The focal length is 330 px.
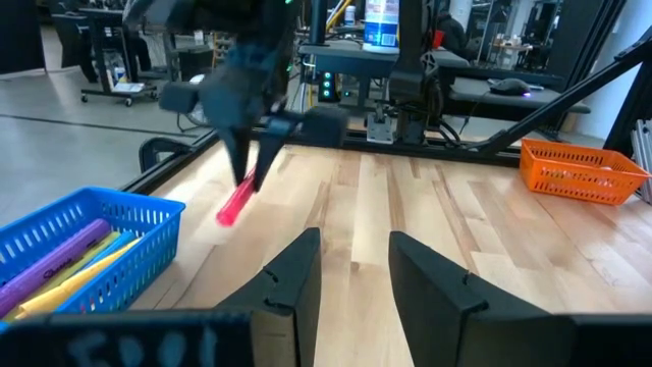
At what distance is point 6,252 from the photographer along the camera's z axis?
0.260 metres

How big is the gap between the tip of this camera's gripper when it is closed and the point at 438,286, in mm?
42

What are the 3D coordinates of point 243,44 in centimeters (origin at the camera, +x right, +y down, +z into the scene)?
(-7.4, -12.4, 28.6)

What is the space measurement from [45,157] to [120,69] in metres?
1.770

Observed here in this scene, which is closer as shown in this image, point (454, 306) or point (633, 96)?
point (454, 306)

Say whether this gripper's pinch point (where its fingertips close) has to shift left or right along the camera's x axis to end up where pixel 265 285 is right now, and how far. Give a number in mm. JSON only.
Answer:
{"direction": "left", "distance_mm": 23}

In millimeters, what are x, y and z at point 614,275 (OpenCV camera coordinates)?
(300, 93, 343)

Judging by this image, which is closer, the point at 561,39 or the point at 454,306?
the point at 454,306

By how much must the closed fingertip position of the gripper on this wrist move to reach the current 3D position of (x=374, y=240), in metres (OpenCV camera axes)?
(0.041, 0.041, 0.265)

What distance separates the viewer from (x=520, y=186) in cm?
52.7

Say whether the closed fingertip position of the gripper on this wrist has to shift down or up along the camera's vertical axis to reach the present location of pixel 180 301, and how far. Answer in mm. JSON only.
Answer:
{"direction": "down", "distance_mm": 78}

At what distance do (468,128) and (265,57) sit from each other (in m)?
0.741

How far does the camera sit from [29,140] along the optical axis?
2561 mm

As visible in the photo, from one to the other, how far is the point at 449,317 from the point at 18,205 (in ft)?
7.902

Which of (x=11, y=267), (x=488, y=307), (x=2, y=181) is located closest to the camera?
(x=488, y=307)

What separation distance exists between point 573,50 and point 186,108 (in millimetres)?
4379

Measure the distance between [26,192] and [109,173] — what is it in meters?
0.419

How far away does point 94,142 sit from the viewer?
2.609 m

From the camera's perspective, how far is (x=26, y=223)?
0.895 ft

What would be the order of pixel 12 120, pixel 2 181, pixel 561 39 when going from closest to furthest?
pixel 2 181
pixel 12 120
pixel 561 39

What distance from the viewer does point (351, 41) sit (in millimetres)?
1029

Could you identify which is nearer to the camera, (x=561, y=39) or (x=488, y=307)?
(x=488, y=307)

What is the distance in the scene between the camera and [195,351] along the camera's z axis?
0.036 m

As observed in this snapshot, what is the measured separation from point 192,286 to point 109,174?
90.25 inches

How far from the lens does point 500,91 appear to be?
0.892 m

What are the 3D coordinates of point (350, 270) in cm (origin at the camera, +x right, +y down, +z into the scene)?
(2.2, 8.3, 32.6)

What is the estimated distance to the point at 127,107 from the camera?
137.26 inches
